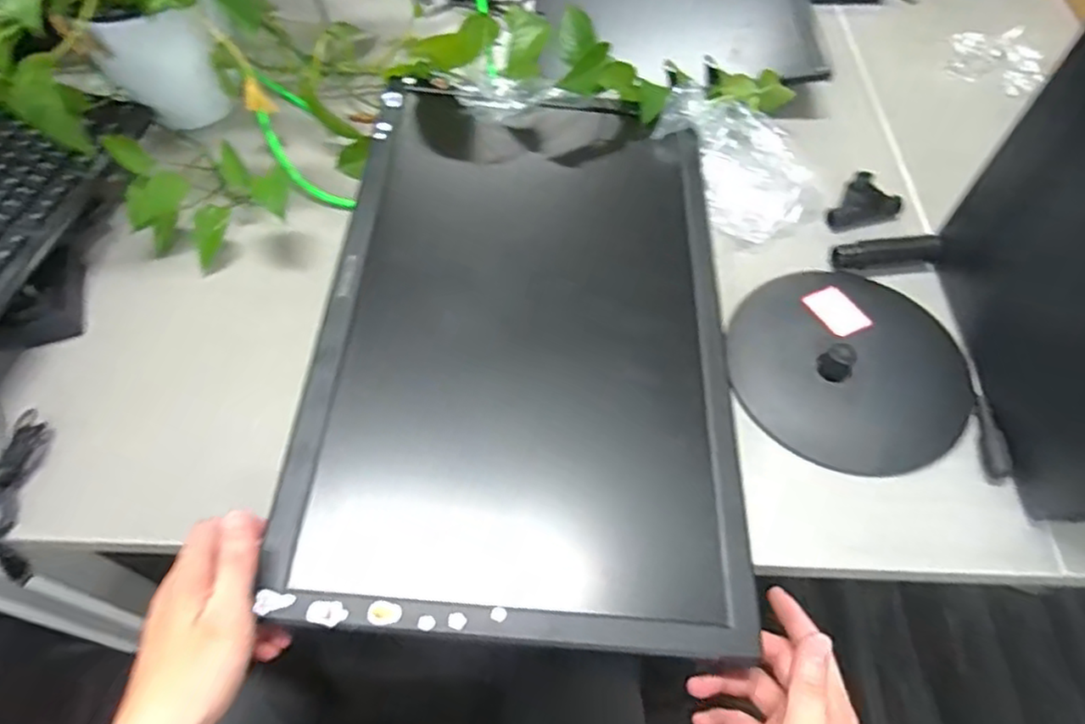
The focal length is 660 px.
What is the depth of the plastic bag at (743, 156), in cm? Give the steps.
Edges: (680, 87), (779, 235)
Physical span ≈ 17.4 cm
Apparent span = √((779 − 680)² + (235 − 87)²) = 178 px
Distance = focal length × physical span / apparent span = 660 × 17.4 / 178 = 64.5 cm
